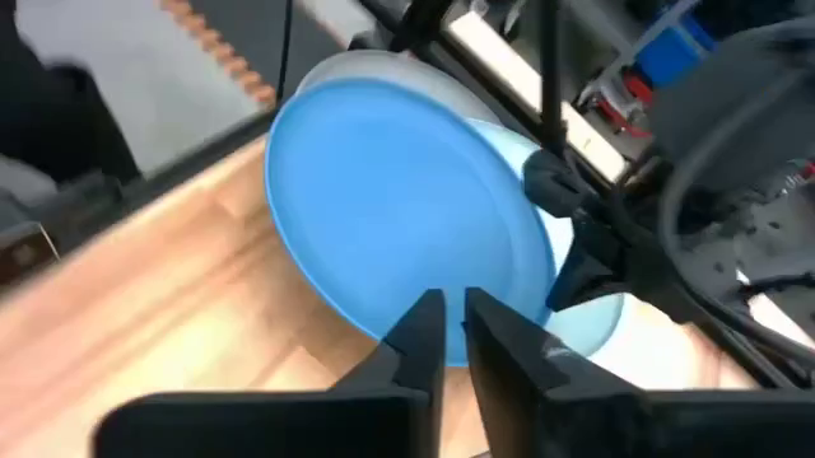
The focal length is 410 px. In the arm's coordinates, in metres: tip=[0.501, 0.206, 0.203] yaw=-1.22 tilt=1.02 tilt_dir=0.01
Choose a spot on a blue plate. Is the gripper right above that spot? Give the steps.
Blue plate: at (396, 202)
Spot straight below the gripper: (280, 410)
Gap right in the image ≈ 0.057 m
Gap up in the image ≈ 0.154 m
Image right, in the arm's axes = (cos(yaw), sin(yaw)) = (cos(-1.22), sin(-1.22)) = (0.344, -0.939)
Image up, in the arm's axes = (-sin(yaw), cos(yaw)) = (0.939, 0.344)
Move = gap right × image right + gap up × image up = 0.057 × (0.344, -0.939) + 0.154 × (0.939, 0.344) = (0.164, -0.001) m
Goal = tip + move = (0.501, 0.206) + (0.164, -0.001) = (0.665, 0.205) m
Distance to move = √(0.164² + (-0.001)²) = 0.164 m
Lined up (within 0.02 m)? 0.164 ≥ 0.02, so no
